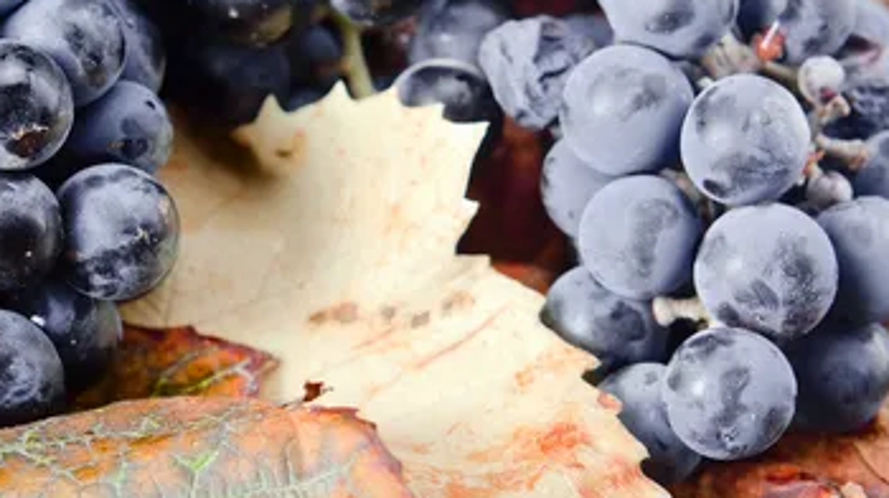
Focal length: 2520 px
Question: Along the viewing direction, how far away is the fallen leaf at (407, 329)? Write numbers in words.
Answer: Twenty-eight centimetres

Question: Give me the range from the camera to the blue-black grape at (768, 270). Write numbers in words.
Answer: Twenty-six centimetres

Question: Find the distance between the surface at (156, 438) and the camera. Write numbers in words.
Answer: Twenty-five centimetres

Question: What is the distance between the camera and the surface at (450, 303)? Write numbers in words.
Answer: Twenty-eight centimetres

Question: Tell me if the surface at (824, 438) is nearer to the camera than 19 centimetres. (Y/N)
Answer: N

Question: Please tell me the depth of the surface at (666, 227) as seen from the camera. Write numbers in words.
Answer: Twenty-seven centimetres

